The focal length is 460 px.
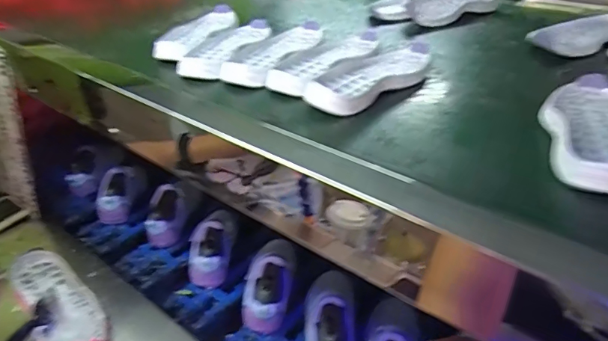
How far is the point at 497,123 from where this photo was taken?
47.5 centimetres

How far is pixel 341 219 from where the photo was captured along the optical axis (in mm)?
904

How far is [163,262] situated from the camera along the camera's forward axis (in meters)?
0.89

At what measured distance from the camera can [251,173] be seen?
118.6cm

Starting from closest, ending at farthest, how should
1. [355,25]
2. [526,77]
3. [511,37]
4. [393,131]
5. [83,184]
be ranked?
[393,131], [526,77], [511,37], [355,25], [83,184]

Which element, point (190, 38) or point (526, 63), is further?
point (190, 38)

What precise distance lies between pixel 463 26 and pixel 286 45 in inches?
12.07

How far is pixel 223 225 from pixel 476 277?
19.78 inches

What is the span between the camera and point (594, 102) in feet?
1.60

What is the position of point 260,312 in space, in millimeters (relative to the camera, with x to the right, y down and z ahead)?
(-63, 208, 678)

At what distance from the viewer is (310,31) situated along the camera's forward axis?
706mm

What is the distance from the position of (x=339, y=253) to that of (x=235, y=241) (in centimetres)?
23.3

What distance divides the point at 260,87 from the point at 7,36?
0.86m

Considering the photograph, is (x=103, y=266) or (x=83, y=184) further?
(x=83, y=184)

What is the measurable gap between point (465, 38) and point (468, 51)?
59 mm

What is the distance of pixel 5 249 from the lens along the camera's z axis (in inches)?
34.07

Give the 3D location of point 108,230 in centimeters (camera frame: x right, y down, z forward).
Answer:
(-40.3, 12.4, 95.4)

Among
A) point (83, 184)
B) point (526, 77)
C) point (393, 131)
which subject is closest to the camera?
point (393, 131)

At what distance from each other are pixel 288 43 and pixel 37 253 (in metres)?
0.56

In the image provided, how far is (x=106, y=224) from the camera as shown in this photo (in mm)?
965

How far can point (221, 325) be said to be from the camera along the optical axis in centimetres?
75.6

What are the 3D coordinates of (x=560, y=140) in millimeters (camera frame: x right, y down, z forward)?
(226, -26, 408)
